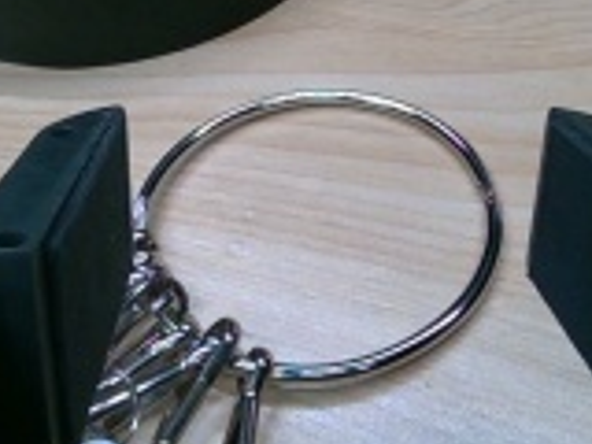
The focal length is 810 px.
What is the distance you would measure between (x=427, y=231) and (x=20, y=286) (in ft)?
0.412

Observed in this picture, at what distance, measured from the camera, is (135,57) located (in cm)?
24.3

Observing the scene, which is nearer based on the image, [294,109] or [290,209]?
[290,209]

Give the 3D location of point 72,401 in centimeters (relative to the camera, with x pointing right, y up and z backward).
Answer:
(-2.1, -1.7, -7.7)

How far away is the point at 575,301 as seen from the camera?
0.096 metres

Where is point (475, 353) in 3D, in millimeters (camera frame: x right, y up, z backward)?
(35, -25, -162)

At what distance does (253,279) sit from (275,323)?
13mm

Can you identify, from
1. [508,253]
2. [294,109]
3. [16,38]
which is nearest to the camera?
[508,253]

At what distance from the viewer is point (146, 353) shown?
161 millimetres

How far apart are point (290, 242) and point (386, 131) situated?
0.141 ft

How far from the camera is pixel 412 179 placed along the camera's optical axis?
19.6 centimetres

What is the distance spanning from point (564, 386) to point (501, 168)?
5.8cm

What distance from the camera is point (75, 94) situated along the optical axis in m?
0.238

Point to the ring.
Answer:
(419, 294)

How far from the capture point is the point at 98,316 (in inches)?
3.40

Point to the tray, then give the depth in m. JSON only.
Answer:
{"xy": [42, 20], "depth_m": 0.235}

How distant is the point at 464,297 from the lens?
0.544 feet

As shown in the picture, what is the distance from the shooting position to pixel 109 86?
0.238 meters

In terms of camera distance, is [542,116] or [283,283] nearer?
[283,283]
